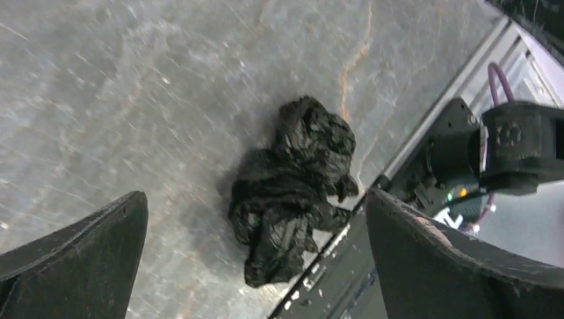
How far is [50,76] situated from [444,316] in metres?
0.31

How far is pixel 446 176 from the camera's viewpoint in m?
0.45

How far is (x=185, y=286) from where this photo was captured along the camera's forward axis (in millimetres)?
321

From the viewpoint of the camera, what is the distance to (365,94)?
0.45m

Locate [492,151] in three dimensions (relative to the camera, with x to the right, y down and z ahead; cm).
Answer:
(20.3, -0.8, 37.8)

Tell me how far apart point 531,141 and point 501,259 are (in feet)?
1.08

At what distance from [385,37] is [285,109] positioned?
7.79 inches

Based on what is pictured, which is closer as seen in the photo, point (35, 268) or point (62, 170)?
point (35, 268)

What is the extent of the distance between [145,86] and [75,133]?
2.74 inches

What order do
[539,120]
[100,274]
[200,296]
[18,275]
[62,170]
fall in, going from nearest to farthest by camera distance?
[18,275] < [100,274] < [62,170] < [200,296] < [539,120]

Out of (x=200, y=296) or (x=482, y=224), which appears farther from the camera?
(x=482, y=224)

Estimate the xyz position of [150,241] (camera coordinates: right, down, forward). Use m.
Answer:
(-0.110, 0.068, 0.311)

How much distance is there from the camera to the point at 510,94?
0.59 metres

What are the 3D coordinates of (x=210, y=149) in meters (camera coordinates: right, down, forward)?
(-0.066, -0.009, 0.346)

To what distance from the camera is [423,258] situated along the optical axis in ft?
0.33

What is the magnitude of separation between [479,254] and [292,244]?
195mm

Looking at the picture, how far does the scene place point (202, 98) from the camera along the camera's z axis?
0.35 meters

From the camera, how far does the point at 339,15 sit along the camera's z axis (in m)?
0.44

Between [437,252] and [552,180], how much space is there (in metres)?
0.35

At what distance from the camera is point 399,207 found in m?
0.12

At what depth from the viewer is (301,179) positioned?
328mm

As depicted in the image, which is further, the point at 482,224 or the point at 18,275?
the point at 482,224

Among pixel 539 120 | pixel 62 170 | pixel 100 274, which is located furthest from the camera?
pixel 539 120
